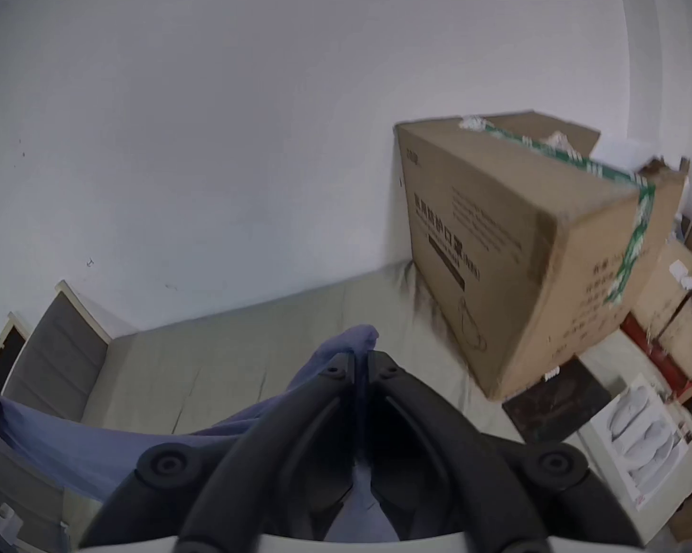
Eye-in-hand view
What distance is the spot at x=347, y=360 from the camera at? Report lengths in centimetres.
10.3 centimetres
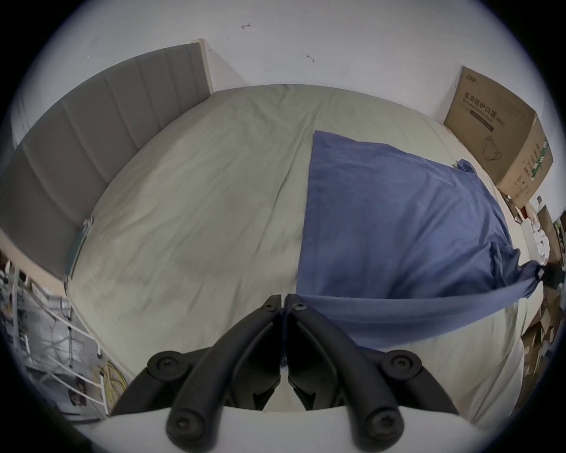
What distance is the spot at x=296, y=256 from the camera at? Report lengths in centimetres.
19.0 centimetres
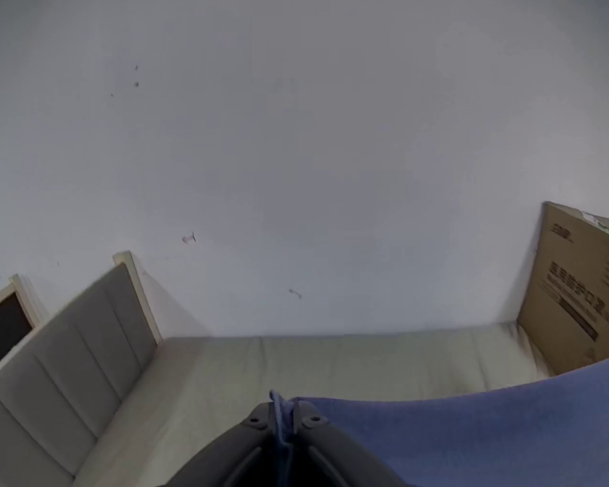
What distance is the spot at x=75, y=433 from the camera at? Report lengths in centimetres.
41.2 centimetres
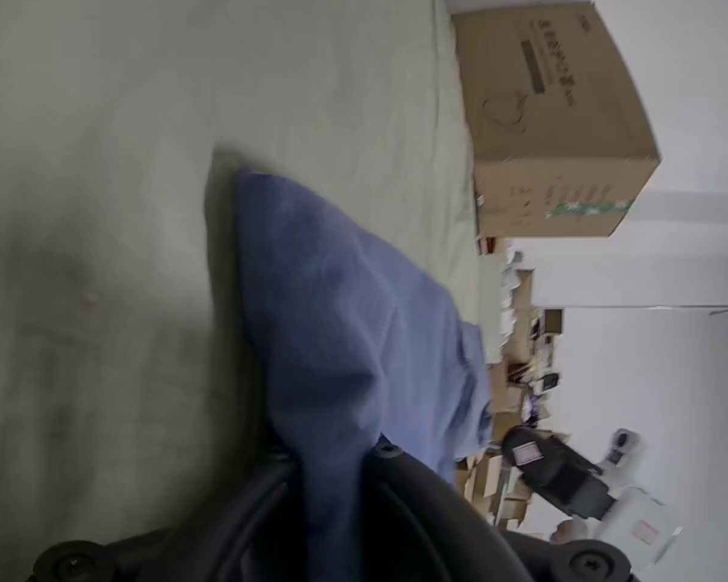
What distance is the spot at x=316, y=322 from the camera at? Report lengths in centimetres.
9.8 centimetres
